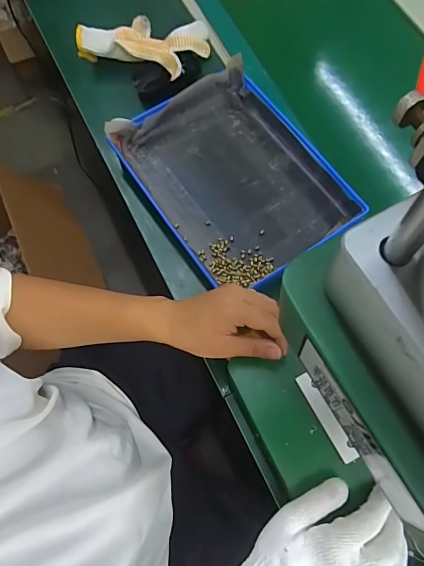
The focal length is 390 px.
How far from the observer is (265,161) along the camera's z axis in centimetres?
60.8

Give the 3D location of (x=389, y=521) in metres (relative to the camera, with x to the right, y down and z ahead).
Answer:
(0.166, 0.223, 0.323)

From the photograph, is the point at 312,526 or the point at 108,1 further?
the point at 108,1

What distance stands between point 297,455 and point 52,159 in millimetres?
1585

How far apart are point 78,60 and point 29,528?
72.3 cm

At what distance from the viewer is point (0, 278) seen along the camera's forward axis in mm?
460

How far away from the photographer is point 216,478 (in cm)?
61.9

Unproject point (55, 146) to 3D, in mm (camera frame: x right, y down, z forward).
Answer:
(-594, -506, 1645)

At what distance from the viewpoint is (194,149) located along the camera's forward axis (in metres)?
0.629

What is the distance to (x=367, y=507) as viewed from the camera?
12.80 inches

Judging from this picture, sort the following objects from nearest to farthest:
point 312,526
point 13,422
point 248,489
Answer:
point 13,422
point 312,526
point 248,489

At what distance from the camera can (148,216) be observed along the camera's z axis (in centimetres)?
59.4

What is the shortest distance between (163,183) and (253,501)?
51.7 centimetres

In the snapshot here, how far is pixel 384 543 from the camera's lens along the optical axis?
0.310 m

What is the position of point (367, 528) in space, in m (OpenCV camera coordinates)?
(0.140, 0.222, 0.313)

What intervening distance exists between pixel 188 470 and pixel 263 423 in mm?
303

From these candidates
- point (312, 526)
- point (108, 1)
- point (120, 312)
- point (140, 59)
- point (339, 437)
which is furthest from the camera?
point (108, 1)

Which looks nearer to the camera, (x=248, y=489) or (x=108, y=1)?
(x=248, y=489)

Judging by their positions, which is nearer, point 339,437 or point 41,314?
point 339,437

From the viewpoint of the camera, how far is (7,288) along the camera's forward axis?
0.452 m

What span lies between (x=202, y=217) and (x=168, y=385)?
1.018ft

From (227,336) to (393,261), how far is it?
0.281 meters

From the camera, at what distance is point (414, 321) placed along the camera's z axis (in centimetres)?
10.5
